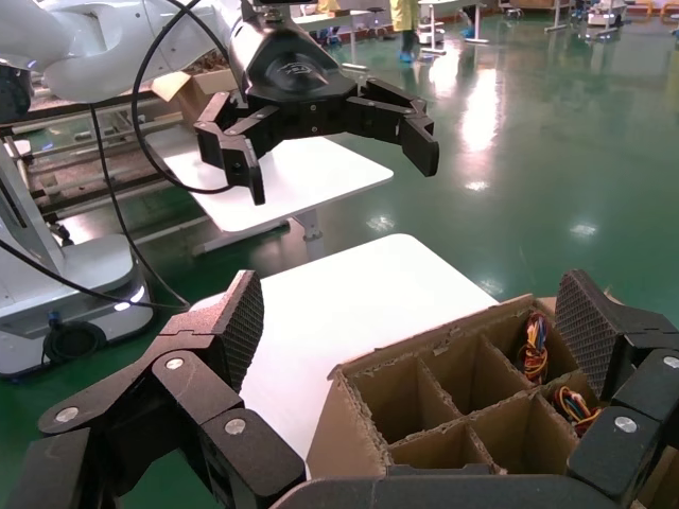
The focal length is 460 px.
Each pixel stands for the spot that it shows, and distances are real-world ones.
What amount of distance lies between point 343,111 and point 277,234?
2147 mm

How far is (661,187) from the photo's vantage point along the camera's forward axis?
7.760 ft

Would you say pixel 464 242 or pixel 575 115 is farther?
pixel 575 115

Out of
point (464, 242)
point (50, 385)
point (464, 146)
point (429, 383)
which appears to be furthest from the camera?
point (464, 146)

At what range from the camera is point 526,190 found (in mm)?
2508

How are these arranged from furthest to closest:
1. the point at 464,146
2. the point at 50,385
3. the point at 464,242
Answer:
the point at 464,146
the point at 464,242
the point at 50,385

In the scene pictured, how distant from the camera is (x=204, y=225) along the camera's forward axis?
8.519ft

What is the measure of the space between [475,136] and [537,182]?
80.7cm

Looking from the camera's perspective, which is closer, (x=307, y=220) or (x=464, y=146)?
(x=307, y=220)

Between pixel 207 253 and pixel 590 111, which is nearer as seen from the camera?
pixel 207 253

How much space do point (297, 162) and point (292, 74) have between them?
1.380 m

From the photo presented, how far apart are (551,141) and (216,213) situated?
2498 mm

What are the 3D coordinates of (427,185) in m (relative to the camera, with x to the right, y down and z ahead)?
(0.521, -0.411, 2.709)

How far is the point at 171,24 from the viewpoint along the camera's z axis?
47.1 centimetres

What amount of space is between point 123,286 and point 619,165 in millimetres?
2689

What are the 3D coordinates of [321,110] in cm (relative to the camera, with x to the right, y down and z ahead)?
(-1.1, -9.7, 31.6)

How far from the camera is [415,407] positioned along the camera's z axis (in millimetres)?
516

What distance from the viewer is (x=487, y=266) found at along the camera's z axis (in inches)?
78.42

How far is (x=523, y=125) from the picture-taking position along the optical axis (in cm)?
331.5

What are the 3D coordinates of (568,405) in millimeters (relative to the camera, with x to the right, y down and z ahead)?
(215, 143, 416)

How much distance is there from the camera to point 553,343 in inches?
19.87

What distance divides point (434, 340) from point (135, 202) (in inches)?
109.99

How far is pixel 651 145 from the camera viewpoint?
2.802 meters
